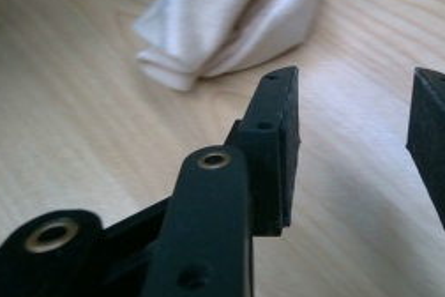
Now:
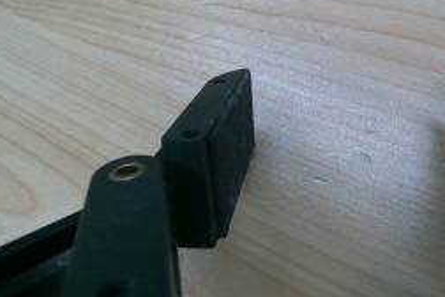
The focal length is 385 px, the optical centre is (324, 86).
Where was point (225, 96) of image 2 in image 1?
on the gripper
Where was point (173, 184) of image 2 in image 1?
on the gripper
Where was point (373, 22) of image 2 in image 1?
out of view
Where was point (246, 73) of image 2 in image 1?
on the gripper
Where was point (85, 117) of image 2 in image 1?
out of view
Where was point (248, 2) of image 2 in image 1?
out of view
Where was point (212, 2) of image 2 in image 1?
out of view
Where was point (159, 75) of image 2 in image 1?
out of view
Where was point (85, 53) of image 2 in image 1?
out of view
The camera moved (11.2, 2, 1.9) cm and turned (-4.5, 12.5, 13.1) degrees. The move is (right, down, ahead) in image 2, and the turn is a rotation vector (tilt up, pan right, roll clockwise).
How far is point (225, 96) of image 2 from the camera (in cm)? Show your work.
Match in image 1: it moves with the camera, so can't triangulate
Depth by eye ≈ 7.3 cm
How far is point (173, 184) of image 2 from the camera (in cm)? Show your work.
Match in image 1: it moves with the camera, so can't triangulate
Depth by eye ≈ 6.1 cm
